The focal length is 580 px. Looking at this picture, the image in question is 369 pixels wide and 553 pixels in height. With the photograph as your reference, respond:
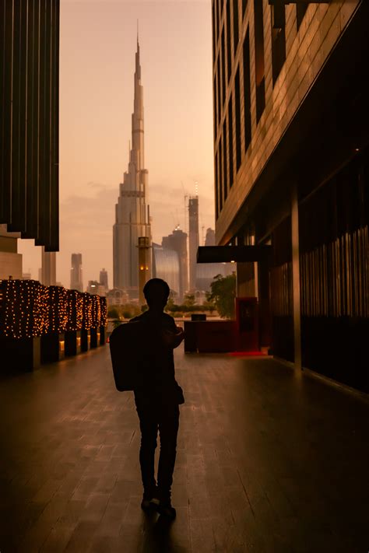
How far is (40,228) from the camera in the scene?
2545 cm

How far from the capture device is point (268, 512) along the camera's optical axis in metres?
3.85

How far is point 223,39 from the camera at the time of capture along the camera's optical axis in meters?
27.1

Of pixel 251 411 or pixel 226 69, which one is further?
pixel 226 69

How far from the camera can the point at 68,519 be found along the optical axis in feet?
12.2

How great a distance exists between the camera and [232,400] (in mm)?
9086

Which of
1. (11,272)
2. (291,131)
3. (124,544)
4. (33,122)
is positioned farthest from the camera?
(11,272)

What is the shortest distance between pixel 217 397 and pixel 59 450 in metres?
4.14

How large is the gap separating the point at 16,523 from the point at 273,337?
14.7 metres

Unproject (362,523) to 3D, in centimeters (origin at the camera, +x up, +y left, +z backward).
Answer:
(-155, -112, -363)

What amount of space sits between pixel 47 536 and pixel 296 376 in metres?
9.61

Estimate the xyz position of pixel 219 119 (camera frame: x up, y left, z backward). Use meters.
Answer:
(8.17, -1.84, -30.06)

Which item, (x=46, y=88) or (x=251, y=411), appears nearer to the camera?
(x=251, y=411)

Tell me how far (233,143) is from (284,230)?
707 cm

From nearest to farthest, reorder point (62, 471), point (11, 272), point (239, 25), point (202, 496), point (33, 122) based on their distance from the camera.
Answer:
point (202, 496) → point (62, 471) → point (239, 25) → point (33, 122) → point (11, 272)

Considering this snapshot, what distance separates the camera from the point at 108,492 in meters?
4.32

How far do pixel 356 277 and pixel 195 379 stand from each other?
4.28 meters

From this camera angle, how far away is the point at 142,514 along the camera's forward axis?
151 inches

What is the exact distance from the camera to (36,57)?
81.4ft

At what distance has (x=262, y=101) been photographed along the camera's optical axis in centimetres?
1605

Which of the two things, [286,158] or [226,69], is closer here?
[286,158]

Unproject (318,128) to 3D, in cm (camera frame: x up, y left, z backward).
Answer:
(275, -250, -1077)

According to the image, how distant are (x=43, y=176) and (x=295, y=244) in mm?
15235
